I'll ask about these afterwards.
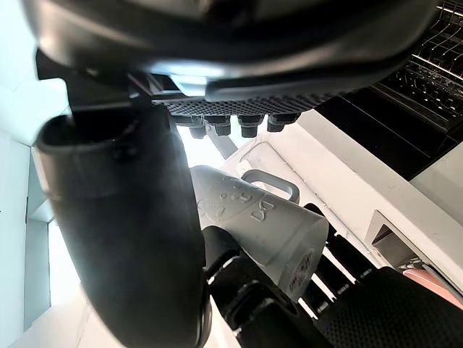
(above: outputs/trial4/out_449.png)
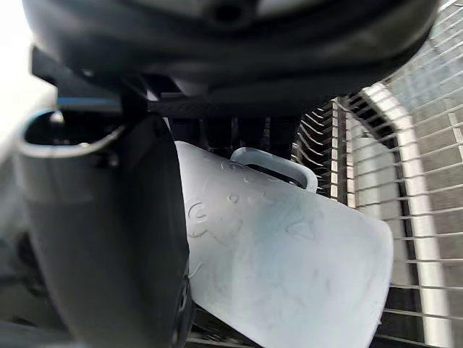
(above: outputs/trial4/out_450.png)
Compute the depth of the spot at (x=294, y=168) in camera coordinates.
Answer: 12.7cm
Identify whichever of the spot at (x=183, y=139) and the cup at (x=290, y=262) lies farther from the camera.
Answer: the spot at (x=183, y=139)
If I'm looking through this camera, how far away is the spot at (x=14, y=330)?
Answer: 9.3cm
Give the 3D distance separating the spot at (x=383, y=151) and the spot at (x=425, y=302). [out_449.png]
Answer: 30.2cm
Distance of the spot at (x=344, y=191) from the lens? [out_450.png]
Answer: 31.2cm
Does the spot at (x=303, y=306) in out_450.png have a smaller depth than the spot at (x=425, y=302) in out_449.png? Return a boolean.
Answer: true
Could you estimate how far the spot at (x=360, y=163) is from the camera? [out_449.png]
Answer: 33.6cm
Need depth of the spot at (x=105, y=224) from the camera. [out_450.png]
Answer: 4.3cm
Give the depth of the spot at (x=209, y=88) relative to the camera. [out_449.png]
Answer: 5.5cm
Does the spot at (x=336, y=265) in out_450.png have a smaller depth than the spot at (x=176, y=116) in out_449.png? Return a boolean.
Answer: true
